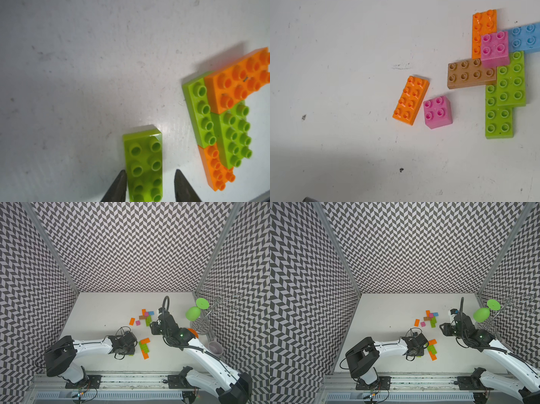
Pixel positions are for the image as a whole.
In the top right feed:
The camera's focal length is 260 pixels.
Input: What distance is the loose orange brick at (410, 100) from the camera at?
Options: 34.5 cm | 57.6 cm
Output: 34.5 cm
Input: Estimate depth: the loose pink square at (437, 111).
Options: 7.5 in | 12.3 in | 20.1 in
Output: 12.3 in
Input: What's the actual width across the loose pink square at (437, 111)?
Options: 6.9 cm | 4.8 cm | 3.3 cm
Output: 3.3 cm
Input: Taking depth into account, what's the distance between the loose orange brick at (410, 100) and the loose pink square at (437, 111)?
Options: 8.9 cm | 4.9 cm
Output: 4.9 cm
